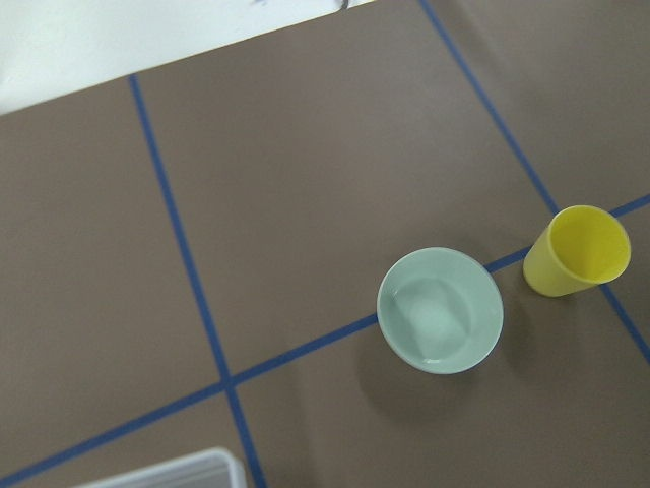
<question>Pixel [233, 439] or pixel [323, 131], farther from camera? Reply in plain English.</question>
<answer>When pixel [233, 439] and pixel [323, 131] are compared by camera distance, the farther is pixel [323, 131].</answer>
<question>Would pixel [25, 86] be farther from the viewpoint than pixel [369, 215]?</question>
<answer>yes</answer>
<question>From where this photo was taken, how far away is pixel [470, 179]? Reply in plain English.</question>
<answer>Measured from the camera, pixel [470, 179] is 54.3 cm away.</answer>
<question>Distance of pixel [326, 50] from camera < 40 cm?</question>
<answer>no</answer>
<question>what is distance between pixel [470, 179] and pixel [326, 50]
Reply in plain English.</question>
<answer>The actual distance between pixel [470, 179] and pixel [326, 50] is close to 25.0 cm.</answer>
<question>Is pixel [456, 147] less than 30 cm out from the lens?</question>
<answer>no</answer>
